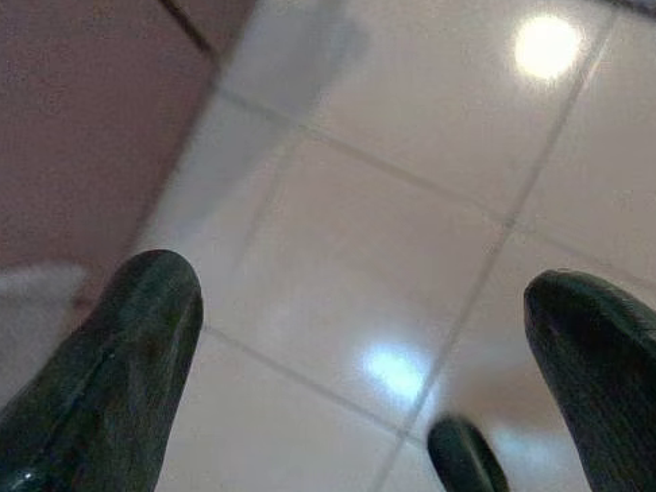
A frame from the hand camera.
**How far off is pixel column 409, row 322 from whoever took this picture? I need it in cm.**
Approx. 66.8 cm

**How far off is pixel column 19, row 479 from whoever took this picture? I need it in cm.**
Approx. 5.4 cm

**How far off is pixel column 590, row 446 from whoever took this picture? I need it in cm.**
Approx. 8.1 cm

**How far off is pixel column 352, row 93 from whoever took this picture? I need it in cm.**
Approx. 70.2 cm

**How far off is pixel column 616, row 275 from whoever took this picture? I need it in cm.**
Approx. 63.0 cm

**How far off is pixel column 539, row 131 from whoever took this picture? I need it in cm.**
Approx. 65.5 cm

